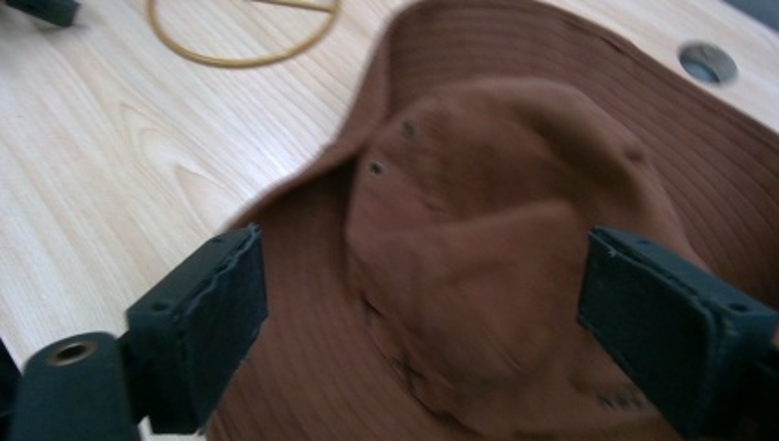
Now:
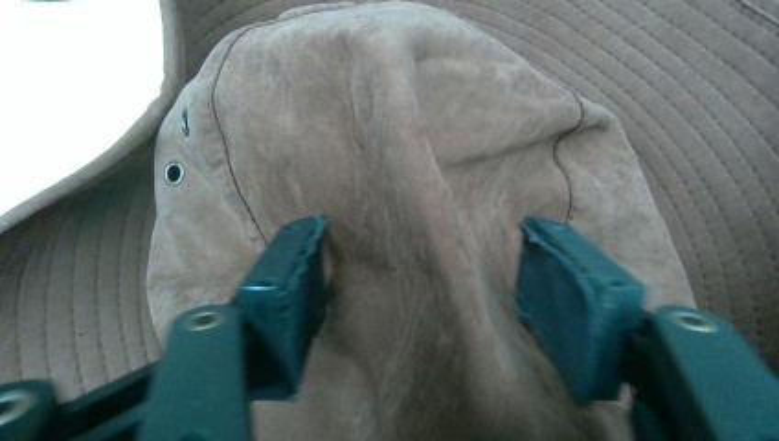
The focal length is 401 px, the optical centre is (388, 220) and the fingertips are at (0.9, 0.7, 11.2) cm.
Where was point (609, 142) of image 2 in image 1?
[646, 169]
